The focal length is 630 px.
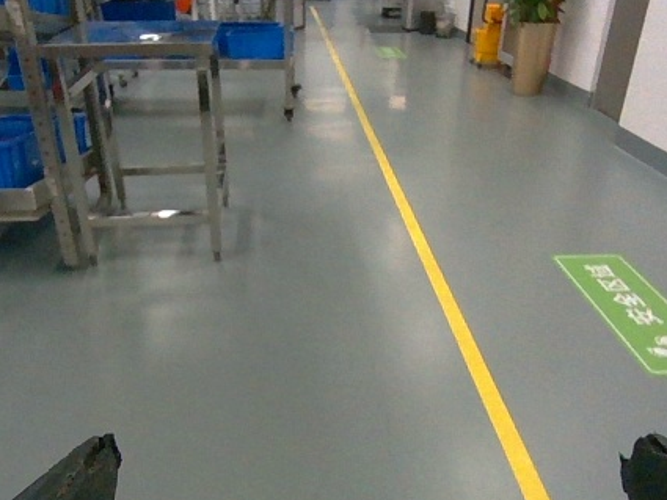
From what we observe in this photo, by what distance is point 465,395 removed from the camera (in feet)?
5.54

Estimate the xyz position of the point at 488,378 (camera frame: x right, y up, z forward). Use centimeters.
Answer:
(43.5, -36.3, 175.9)

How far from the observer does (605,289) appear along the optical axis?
2258 mm

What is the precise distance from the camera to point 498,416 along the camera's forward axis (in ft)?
5.30

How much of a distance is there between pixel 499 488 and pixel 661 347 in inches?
34.05

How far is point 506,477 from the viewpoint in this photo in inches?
55.69

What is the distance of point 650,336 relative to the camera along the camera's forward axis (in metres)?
1.99

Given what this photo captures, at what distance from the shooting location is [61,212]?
2.20 meters

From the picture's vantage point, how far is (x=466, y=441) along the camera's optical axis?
152.3 centimetres

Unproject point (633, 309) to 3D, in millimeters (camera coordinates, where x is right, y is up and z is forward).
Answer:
(1002, -203, 2132)

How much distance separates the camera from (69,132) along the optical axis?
2.13 m

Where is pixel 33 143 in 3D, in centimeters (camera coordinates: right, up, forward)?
(-104.0, 36.8, 219.3)

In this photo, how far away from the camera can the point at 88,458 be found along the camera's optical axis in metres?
0.09
